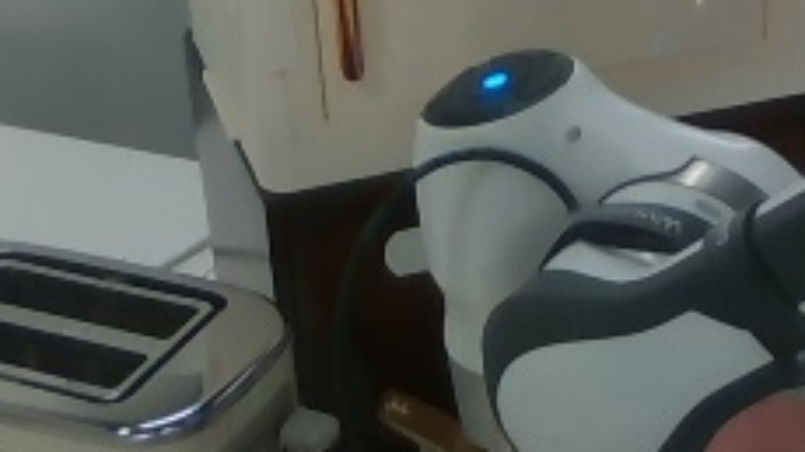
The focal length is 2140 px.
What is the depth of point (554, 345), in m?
0.813
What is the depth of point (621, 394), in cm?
80.4
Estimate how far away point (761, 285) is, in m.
0.759
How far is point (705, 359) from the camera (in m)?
0.784
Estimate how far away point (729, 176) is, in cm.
87.2
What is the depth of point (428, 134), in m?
0.905
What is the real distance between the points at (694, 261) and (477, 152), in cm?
14.3
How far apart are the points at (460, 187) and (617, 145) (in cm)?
6.9
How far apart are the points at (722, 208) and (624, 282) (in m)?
0.075
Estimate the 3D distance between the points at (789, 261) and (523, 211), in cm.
17.3
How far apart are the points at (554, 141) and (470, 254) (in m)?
0.064
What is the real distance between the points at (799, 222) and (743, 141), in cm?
15.4
